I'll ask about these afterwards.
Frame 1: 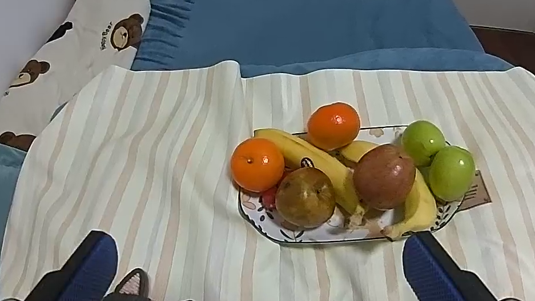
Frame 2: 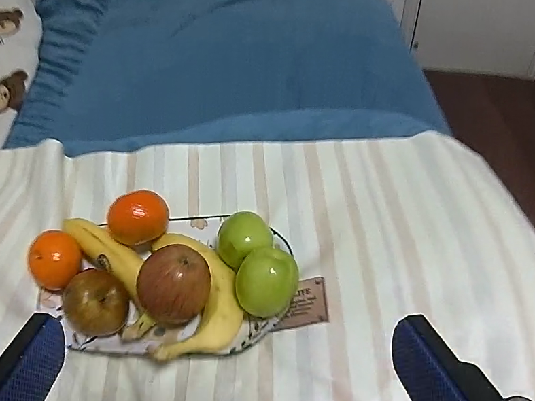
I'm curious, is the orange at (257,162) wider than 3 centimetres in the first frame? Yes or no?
yes
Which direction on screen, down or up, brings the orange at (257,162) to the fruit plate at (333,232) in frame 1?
down
